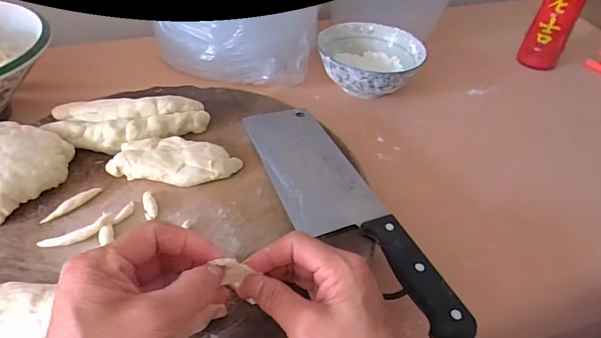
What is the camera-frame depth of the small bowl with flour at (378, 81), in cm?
58.3
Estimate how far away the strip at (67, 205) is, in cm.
34.6
